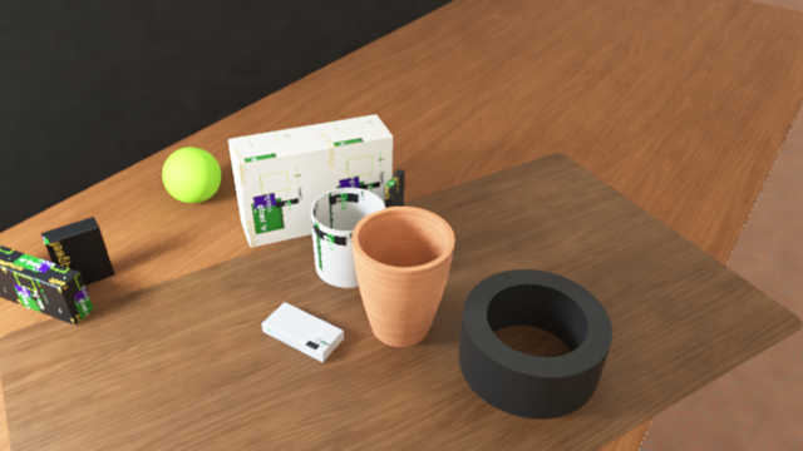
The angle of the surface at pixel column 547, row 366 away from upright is 90°.
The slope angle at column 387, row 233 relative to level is 85°.
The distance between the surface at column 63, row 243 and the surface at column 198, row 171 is 147 millimetres.
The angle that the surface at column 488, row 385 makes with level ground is 90°.
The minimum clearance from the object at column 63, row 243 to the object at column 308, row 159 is 121 millimetres.
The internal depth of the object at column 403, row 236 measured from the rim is 89 millimetres.
